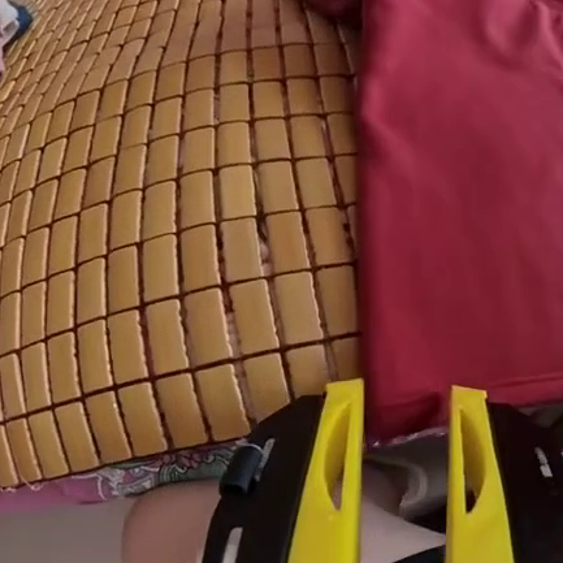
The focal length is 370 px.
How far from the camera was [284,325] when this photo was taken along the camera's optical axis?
19.5cm

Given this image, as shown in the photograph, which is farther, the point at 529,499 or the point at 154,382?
the point at 154,382

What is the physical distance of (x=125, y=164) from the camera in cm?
25.3

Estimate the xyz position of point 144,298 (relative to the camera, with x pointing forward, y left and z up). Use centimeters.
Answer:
(21.1, 7.9, -0.6)

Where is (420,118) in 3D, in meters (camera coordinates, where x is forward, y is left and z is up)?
(0.238, -0.087, 0.119)

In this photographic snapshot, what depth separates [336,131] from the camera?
9.69 inches

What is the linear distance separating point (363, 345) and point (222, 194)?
125mm

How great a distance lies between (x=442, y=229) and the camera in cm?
20.5

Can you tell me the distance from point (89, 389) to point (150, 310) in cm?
5.8

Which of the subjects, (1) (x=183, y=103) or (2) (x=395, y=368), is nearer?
(2) (x=395, y=368)

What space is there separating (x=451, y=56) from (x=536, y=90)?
0.078 m

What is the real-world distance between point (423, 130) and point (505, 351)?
15.9 cm

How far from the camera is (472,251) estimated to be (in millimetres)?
199

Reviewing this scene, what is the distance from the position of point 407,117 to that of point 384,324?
152 millimetres

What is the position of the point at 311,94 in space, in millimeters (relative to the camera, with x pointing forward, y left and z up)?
(262, -13, 138)

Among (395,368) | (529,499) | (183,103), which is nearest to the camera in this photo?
(529,499)

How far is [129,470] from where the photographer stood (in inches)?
7.85

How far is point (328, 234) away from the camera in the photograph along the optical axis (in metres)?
0.214

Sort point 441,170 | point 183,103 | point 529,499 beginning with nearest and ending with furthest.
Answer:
point 529,499, point 441,170, point 183,103

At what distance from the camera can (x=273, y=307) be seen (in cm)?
20.0

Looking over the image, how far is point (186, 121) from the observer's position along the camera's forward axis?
0.260 m

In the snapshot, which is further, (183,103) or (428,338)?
(183,103)
